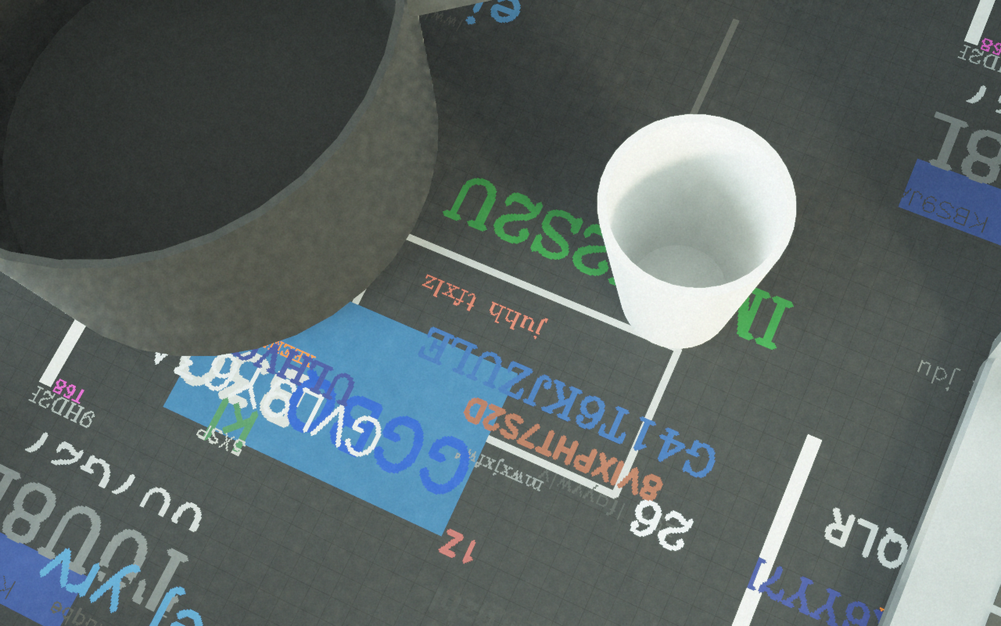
Question: Is the camera closer to the spot at 331,138 than to the spot at 410,120? Yes or no?
Answer: no

Question: What depth would a depth sensor at the camera report for the cup seen at 692,224? A rough figure will do. Answer in a sentence.
Answer: The camera depth at the cup seen at 692,224 is 471 mm.

Question: depth from camera for the spot at 584,333
A rough figure will do. Answer in a sentence.
Answer: From where the picture was taken, the spot at 584,333 is about 485 mm away.

Question: The spot at 365,60 is how far from the camera? A rough figure will do. Answer in a sentence.
Answer: The distance from the camera to the spot at 365,60 is 525 mm.

Question: For this image, determine the depth of the spot at 395,59. A rough figure will do. Answer in a sentence.
Answer: The estimated depth of the spot at 395,59 from the camera is 403 mm.

Question: How far off is the spot at 721,240 from whoever took this picture? A rough figure will do. Answer in a sentence.
Answer: The spot at 721,240 lies at roughly 469 mm from the camera.

Question: How far from the spot at 395,59 is the cup seen at 692,224? A rough figure will do. Answer in a sentence.
Answer: Measured in 3D, the distance from the cup seen at 692,224 to the spot at 395,59 is 139 mm.

